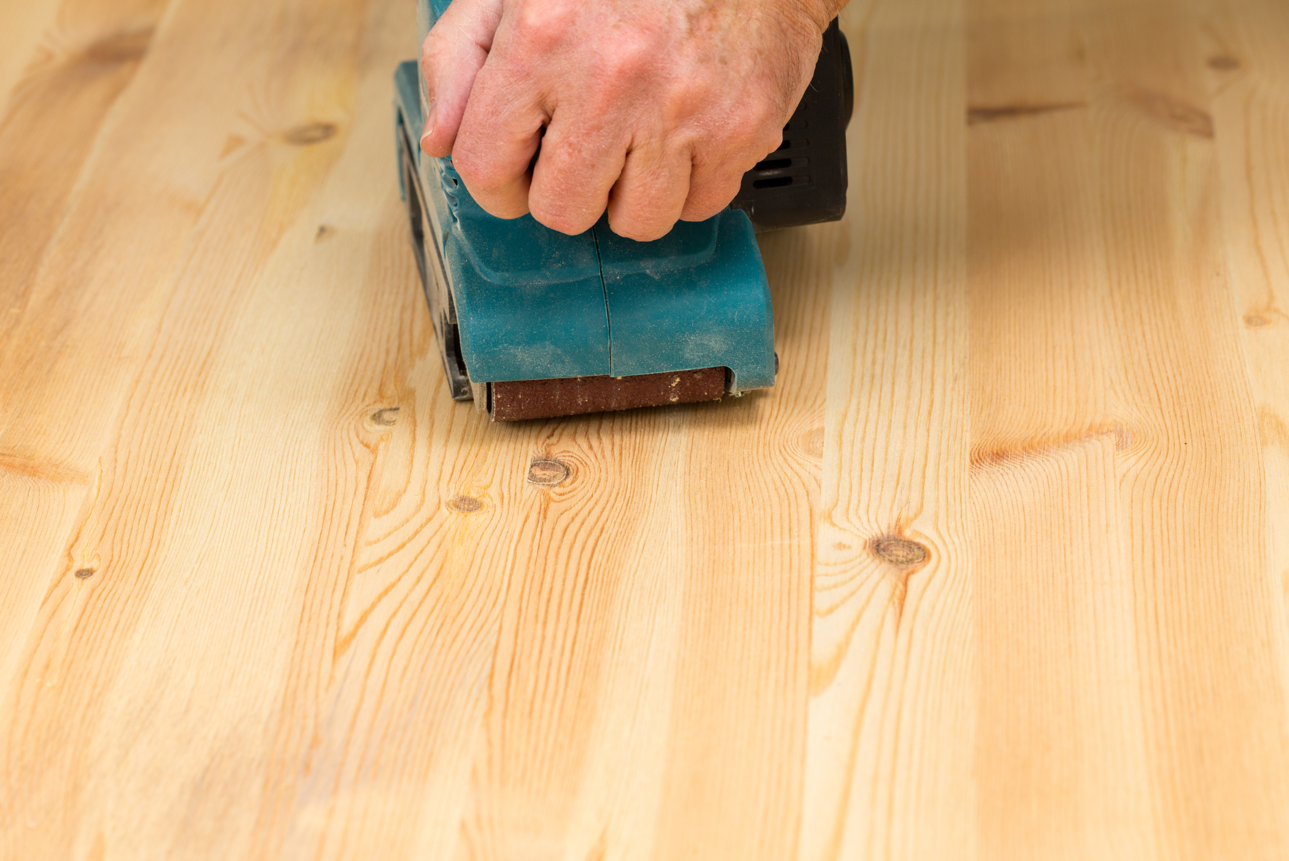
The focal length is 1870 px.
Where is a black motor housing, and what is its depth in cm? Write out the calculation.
Position in the image: (807, 151)
Edges: (776, 228), (843, 35)
Size in the image = √((843 − 776)² + (228 − 35)²) = 204 px
Physical size ≈ 6.8 cm
Depth = focal length × physical size ÷ size in the image = 1870 × 6.8 ÷ 204 = 62.3 cm
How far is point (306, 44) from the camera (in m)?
0.83
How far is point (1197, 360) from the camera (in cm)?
62.6
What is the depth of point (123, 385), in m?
0.64
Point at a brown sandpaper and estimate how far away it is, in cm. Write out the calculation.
Position in the image: (603, 393)
Edges: (493, 404), (722, 383)
Size in the image = √((722 − 493)² + (404 − 383)²) = 230 px
Physical size ≈ 7.4 cm
Depth = focal length × physical size ÷ size in the image = 1870 × 7.4 ÷ 230 = 60.2 cm
